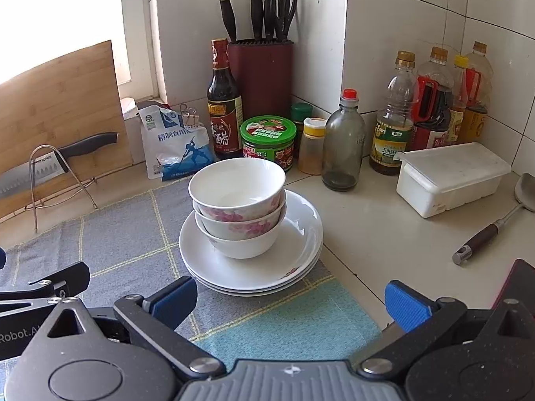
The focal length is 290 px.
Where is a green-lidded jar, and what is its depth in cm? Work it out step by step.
Location: (268, 140)
Endpoints: (242, 138), (294, 145)
Span in the image = sqrt((294 - 242)^2 + (145 - 138)^2) = 52 px
Actual span ≈ 9.3 cm
Depth = focal length * actual span / span in the image = 290 * 9.3 / 52 = 51.9 cm
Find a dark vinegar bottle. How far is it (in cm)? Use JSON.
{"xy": [224, 105], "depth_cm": 50.7}
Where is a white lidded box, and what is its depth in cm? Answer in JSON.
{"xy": [453, 176], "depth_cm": 41.7}
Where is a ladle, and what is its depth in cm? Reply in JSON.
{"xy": [502, 219], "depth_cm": 42.2}
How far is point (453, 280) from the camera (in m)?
0.35
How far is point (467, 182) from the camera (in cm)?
41.1
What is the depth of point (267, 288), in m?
0.30
